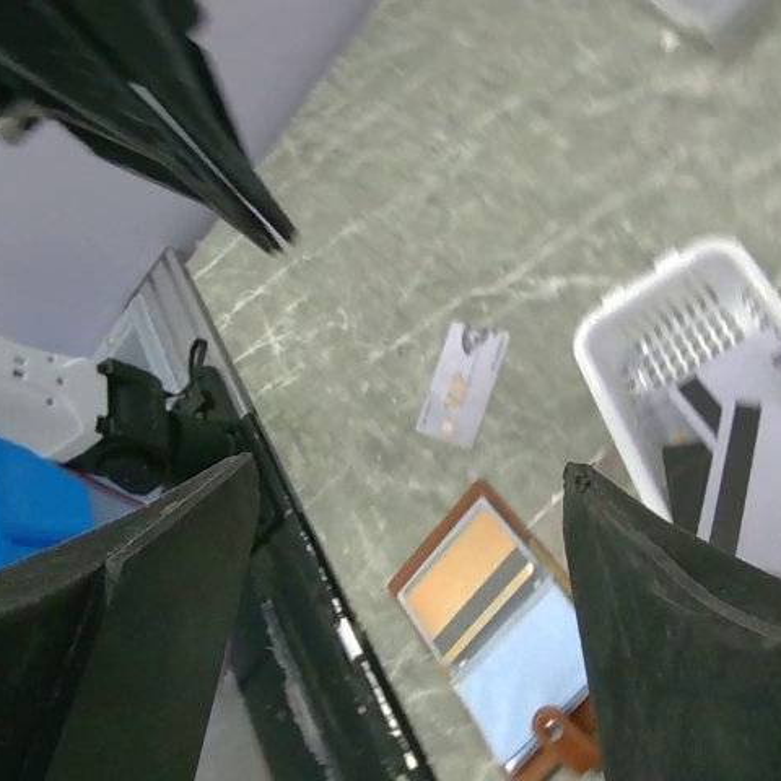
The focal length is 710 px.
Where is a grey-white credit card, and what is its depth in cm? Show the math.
Pixel: (474, 345)
Edges: (443, 440), (480, 329)
Apparent size = √((480 − 443)² + (440 − 329)²) = 117 px
Actual size ≈ 8.4 cm
Distance = focal length × actual size ÷ apparent size = 710 × 8.4 ÷ 117 = 51.0 cm
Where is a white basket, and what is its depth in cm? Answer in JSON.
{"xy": [705, 300], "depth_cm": 41.2}
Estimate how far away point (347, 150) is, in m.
0.66
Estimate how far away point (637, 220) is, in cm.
45.7
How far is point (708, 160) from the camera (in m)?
0.44
